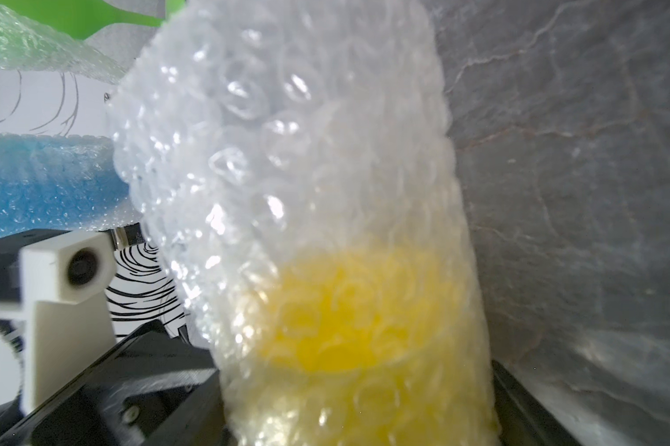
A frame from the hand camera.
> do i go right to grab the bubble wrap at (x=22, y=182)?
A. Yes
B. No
B
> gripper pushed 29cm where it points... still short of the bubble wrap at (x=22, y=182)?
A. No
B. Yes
A
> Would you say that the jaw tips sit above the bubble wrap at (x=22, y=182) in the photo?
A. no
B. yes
A
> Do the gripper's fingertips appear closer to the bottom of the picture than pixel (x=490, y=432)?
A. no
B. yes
A
